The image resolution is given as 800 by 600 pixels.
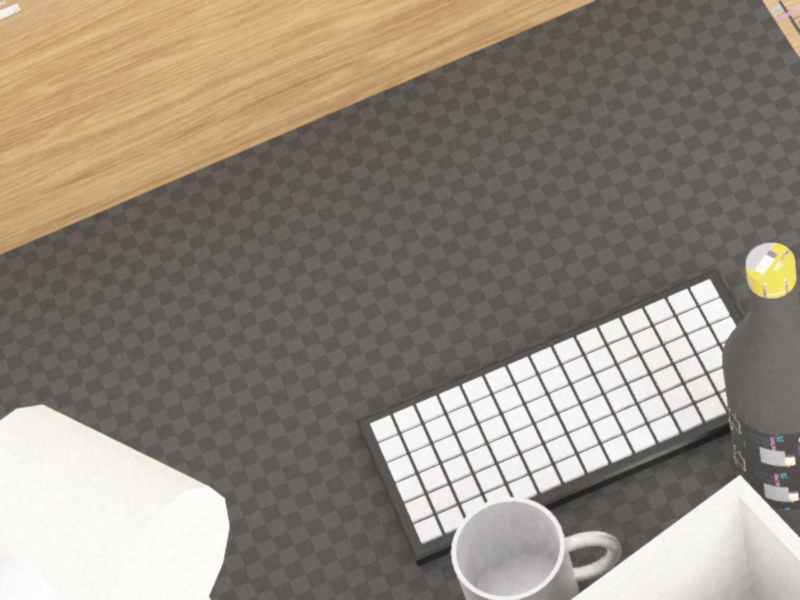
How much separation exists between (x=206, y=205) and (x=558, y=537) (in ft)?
1.549

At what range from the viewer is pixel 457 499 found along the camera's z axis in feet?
5.604

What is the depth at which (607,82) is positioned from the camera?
75.05 inches

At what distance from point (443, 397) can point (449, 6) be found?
345mm

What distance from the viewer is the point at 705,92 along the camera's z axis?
1882 millimetres

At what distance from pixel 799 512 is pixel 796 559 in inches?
6.49

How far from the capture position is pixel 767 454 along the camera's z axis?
1562 millimetres

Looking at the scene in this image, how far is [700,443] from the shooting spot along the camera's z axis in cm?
170.5

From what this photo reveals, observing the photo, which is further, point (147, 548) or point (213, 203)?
point (213, 203)

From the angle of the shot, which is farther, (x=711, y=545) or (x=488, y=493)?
(x=488, y=493)

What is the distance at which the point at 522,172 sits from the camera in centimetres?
187.4

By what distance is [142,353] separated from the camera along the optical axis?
1.848m

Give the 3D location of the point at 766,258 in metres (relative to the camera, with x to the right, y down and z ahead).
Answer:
(0.227, -0.026, 1.431)

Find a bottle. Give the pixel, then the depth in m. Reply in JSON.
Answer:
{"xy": [767, 383], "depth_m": 1.495}

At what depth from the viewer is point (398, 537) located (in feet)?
5.631

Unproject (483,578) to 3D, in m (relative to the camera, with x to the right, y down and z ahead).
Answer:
(0.061, 0.203, 1.681)

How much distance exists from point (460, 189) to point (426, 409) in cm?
21.5

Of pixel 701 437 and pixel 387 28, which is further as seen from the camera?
pixel 387 28

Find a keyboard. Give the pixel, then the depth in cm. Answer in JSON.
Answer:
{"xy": [559, 415], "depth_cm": 173.0}
